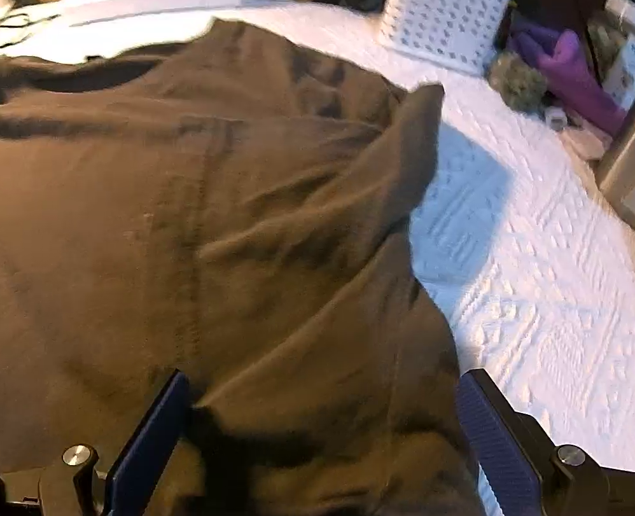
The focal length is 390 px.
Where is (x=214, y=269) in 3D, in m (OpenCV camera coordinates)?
(-0.040, 0.004, 0.151)

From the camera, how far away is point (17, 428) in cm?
10.3

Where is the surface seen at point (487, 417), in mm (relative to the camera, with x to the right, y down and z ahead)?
(43, 40, 86)

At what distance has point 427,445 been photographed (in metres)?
0.108

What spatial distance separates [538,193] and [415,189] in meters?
0.110

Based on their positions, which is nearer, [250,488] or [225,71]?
[250,488]

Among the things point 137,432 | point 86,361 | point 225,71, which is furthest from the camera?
point 225,71

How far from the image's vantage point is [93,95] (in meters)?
0.208

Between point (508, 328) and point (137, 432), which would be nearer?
point (137, 432)

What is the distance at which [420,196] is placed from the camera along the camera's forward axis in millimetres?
169

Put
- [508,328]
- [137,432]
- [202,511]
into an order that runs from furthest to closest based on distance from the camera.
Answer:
[508,328], [202,511], [137,432]

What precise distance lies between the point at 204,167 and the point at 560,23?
405 millimetres

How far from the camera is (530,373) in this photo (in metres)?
0.147

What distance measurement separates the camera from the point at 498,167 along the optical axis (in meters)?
0.226

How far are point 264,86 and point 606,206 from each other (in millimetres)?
249

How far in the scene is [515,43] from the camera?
1.037 feet

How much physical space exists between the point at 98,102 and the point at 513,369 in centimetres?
27.0

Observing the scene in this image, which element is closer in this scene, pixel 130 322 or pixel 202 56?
pixel 130 322

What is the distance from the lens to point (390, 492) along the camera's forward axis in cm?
9.9

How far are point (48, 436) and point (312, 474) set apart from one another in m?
0.095

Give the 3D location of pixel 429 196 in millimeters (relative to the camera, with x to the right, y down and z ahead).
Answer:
(59, -33, 199)

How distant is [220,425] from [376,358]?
5.5 centimetres

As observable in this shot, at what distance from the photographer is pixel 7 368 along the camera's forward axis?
0.114m
